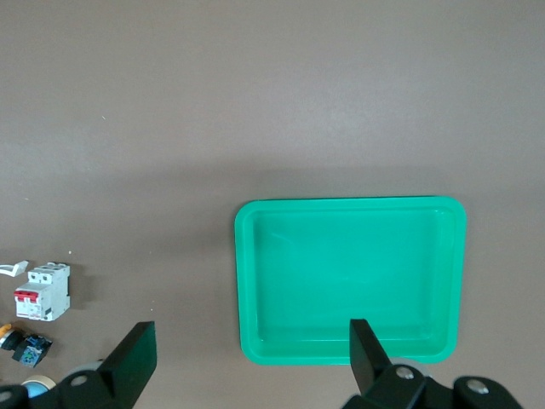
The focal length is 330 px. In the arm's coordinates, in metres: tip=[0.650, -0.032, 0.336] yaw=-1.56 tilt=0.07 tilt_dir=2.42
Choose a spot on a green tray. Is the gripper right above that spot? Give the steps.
Green tray: pixel (322, 263)
Going straight down, the gripper lands at: (275, 209)
Error right in the image ≈ 0.070 m
Error up in the image ≈ -0.091 m
Image right, in the arm's axes = (cos(yaw), sin(yaw)) = (cos(-1.56), sin(-1.56)) = (0.011, -1.000)
Image up, in the arm's axes = (-sin(yaw), cos(yaw)) = (1.000, 0.011)
Move = error right × image right + error up × image up = 0.070 × (0.011, -1.000) + (-0.091) × (1.000, 0.011) = (-0.090, -0.071) m
New position = tip + move = (0.650, -0.032) + (-0.090, -0.071) = (0.560, -0.103) m
Length of the move = √((-0.090)² + (-0.071)²) = 0.115 m
Lined up (within 0.02 m)? 0.115 ≥ 0.02, so no
